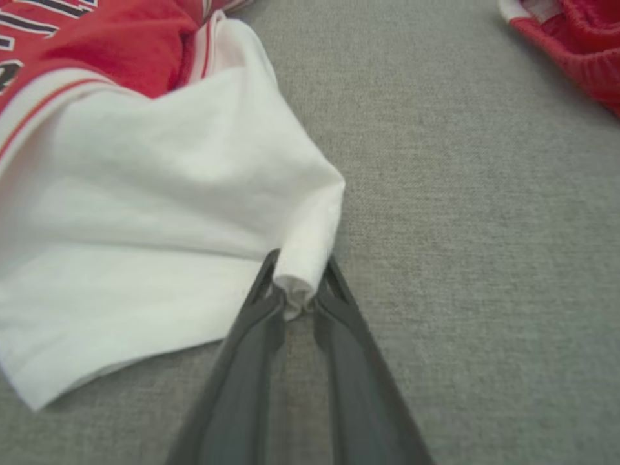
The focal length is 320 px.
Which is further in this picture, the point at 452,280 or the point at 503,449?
the point at 452,280

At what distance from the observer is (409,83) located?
0.511 feet

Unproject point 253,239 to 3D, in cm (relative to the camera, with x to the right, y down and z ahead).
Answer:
(-1.8, 0.2, 9.9)

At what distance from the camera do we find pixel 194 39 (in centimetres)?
12.8

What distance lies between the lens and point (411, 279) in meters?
0.103

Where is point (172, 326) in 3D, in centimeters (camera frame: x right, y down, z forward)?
(-3.9, 2.7, 8.8)

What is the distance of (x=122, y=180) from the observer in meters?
0.088

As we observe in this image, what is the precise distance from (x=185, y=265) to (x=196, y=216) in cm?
1.5

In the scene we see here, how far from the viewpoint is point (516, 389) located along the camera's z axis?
90 mm

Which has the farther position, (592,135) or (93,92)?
(592,135)

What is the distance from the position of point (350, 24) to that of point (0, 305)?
0.212m

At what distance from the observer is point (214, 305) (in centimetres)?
9.2

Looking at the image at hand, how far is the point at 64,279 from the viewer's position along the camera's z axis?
0.293 feet

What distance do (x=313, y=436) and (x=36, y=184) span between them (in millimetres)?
104

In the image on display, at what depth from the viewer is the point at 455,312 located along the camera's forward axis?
0.099m

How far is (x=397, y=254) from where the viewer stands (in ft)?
0.352

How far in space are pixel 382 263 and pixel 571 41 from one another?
0.164 m

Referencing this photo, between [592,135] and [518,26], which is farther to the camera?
[518,26]

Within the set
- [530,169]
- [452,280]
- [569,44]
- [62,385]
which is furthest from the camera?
[569,44]

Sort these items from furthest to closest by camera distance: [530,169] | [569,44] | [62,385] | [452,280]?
[569,44], [530,169], [452,280], [62,385]

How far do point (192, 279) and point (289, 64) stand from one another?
0.123 metres

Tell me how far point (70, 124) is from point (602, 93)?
0.205 m

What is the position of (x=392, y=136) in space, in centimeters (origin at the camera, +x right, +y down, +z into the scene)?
(3.4, -4.0, 13.5)
